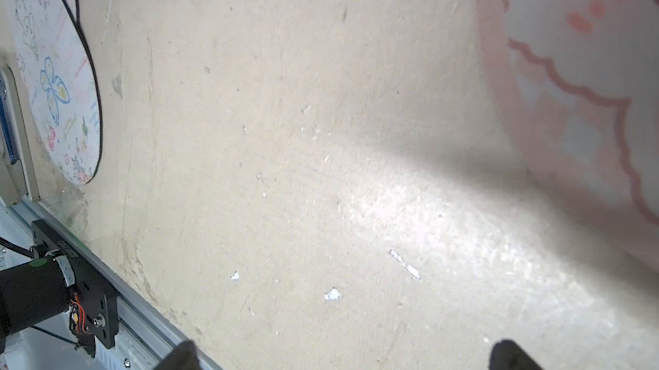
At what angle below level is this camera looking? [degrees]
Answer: 50
